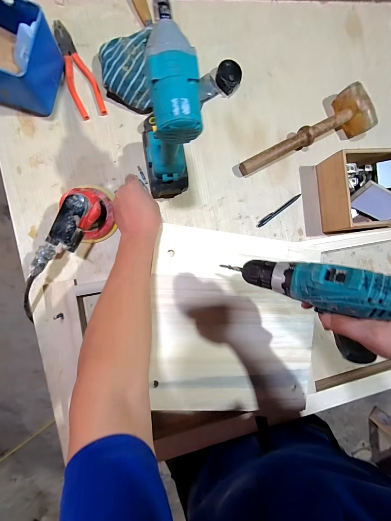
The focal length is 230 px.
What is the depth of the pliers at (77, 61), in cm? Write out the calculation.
Opposite edges: (61, 22), (100, 114)
Actual size across the view ≈ 20.4 cm
Size in the image = sqrt((100 - 61)^2 + (114 - 22)^2) = 100 px
Distance = focal length * actual size / size in the image = 230 * 20.4 / 100 = 46.9 cm
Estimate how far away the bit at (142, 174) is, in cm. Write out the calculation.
Opposite edges: (137, 165), (146, 185)
Actual size across the view ≈ 4.5 cm
Size in the image = sqrt((146 - 137)^2 + (185 - 165)^2) = 22 px
Distance = focal length * actual size / size in the image = 230 * 4.5 / 22 = 47.0 cm
